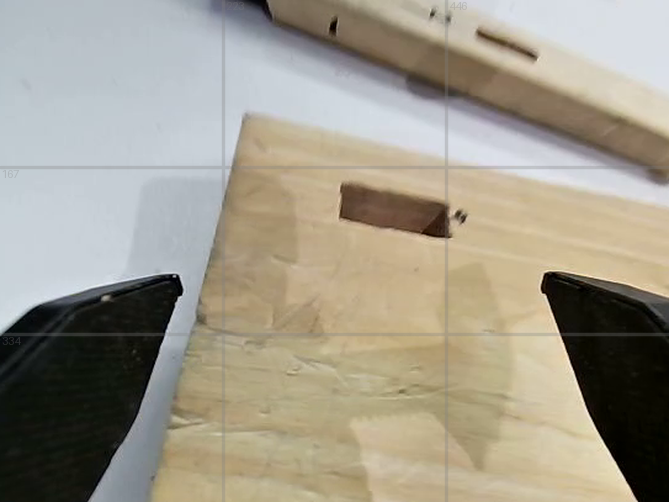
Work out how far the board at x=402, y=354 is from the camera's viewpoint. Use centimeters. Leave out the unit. 9.9
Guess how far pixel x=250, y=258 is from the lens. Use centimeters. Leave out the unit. 10.3
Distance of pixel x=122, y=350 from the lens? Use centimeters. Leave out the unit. 7.6
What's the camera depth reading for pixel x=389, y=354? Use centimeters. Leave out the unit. 9.8
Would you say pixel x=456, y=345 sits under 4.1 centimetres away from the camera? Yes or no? No.
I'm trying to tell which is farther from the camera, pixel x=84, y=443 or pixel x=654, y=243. pixel x=654, y=243
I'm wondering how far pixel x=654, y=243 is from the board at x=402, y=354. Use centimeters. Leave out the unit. 9.6
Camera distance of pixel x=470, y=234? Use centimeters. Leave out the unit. 11.8
